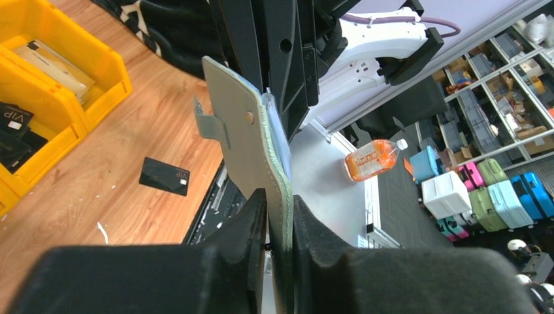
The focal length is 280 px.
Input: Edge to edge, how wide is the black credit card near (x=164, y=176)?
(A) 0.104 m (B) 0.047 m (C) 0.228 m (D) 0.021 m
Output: B
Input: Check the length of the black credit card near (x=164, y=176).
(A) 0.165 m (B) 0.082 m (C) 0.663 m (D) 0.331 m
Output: B
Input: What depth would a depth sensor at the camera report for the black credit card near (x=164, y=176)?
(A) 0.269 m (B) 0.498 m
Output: B
